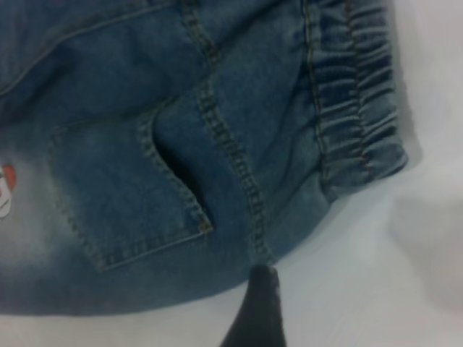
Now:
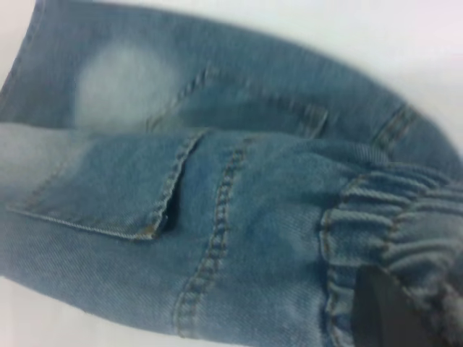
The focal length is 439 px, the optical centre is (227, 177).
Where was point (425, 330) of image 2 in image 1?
on the gripper
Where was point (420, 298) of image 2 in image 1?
on the gripper
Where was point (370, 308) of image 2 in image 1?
on the gripper
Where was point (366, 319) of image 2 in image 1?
on the gripper
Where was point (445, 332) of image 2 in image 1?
on the gripper
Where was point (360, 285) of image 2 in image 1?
on the gripper
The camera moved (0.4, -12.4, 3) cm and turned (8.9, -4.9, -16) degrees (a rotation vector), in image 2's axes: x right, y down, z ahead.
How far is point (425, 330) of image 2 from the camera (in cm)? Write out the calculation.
Same point in image 1: it moves with the camera, so can't triangulate
Depth by eye ~ 11.6 cm
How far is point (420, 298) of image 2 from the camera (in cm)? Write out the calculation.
Same point in image 1: it moves with the camera, so can't triangulate
Depth by eye ~ 11.8 cm
